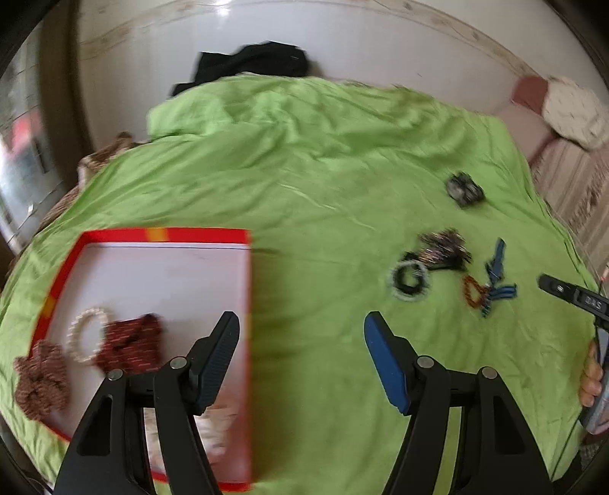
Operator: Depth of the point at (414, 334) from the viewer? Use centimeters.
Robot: 21.8 cm.
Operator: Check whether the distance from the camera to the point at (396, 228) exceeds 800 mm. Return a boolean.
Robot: False
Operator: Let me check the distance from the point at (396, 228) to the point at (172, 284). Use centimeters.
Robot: 31.2 cm.
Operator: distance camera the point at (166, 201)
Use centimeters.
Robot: 33.8 cm.
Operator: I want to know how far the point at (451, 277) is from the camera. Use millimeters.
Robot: 270 mm.
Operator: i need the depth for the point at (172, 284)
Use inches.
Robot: 9.0 in.
